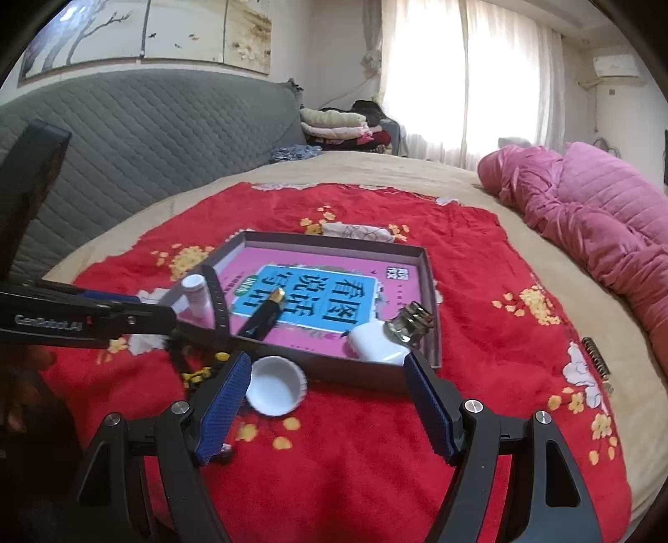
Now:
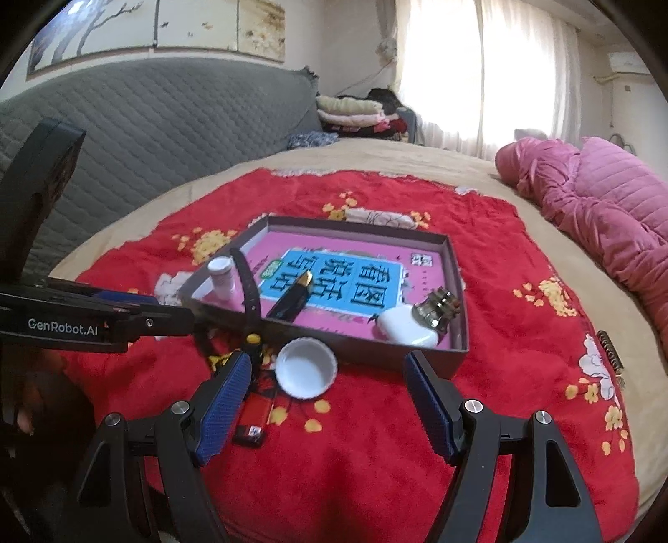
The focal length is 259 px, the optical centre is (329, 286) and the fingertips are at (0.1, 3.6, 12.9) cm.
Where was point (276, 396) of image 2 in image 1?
[246, 414]
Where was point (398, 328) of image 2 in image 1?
[369, 344]
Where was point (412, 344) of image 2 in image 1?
[382, 361]
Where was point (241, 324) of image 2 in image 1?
[211, 343]
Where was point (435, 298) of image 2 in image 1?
[407, 313]
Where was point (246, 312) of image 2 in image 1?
[216, 330]
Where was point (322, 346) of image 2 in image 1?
[291, 364]
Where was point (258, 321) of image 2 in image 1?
[229, 339]
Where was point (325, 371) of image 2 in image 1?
[294, 389]
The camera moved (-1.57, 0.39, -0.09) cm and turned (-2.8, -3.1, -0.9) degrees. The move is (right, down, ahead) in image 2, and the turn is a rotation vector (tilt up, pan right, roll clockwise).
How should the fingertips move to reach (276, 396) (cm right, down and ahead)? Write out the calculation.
Match in image 1: (246, 414)
Lens distortion: too large to triangulate
Estimated depth: about 19.8 cm
Right of the camera: about -4.4 cm
Down from the camera: about 9.2 cm
Offset = (right, down, depth) - fingertips = (-4.4, 9.2, 19.8) - (0.1, 3.6, 12.9) = (-4.5, 5.6, 6.9) cm
If I closed now, would that point be between the fingertips? no
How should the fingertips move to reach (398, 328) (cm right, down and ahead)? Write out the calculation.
Match in image 1: (369, 344)
Lens distortion: too large to triangulate
Estimated depth: about 22.2 cm
Right of the camera: about 6.2 cm
Down from the camera: about 3.7 cm
Offset = (right, down, depth) - fingertips = (6.2, 3.7, 22.2) - (0.1, 3.6, 12.9) = (6.1, 0.1, 9.3) cm
If I closed now, would that point be between the fingertips? no
